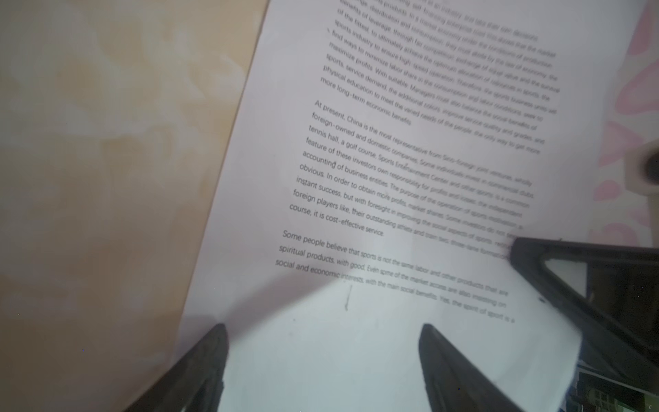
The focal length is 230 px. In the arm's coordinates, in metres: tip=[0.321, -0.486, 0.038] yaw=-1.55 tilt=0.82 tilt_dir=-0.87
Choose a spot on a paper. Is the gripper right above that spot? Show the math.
Paper: at (415, 143)
Where the gripper would land: (298, 324)
Gap right in the picture: about 0.060 m
Gap up in the picture: about 0.083 m
Picture right, in the arm's axes = (cos(yaw), sin(yaw)) = (cos(-1.55), sin(-1.55)) = (0.021, -1.000)
Picture up, in the arm's axes = (-sin(yaw), cos(yaw)) = (1.000, 0.021)
Move = gap right * picture right + gap up * picture up = 0.060 * (0.021, -1.000) + 0.083 * (1.000, 0.021) = (0.084, -0.058) m
New position = tip + move = (0.321, -0.486) + (0.084, -0.058) = (0.405, -0.544) m
Length of the move = sqrt(0.084^2 + (-0.058)^2) = 0.102 m
Lined up (within 0.02 m)? 0.102 >= 0.02, so no
